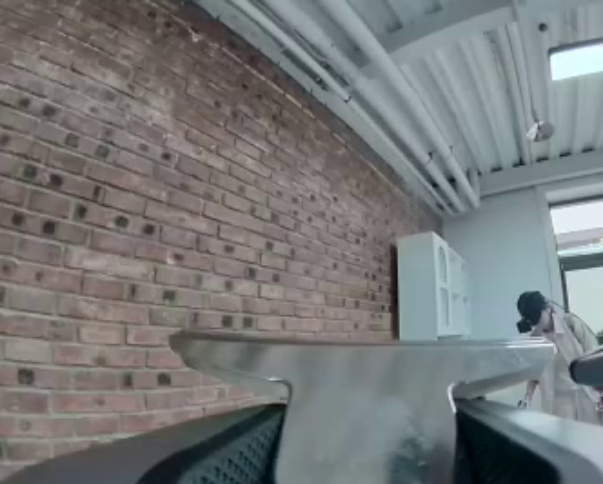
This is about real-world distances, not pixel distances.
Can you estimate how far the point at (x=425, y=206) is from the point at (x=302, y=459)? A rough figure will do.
9 ft
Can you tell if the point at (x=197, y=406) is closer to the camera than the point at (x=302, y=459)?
No
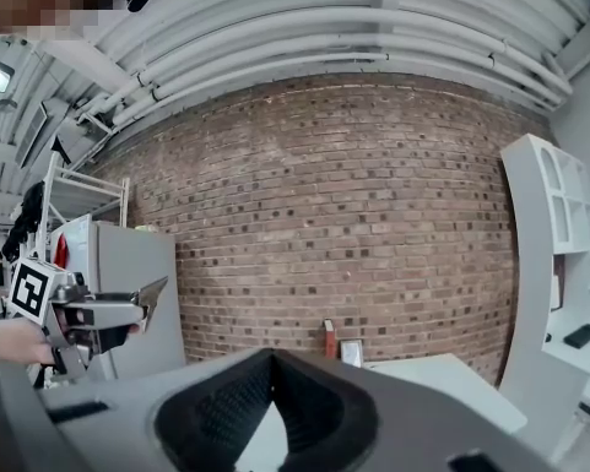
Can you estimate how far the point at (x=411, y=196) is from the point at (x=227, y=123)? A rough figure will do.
4 ft
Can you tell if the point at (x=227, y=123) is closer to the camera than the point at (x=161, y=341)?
No
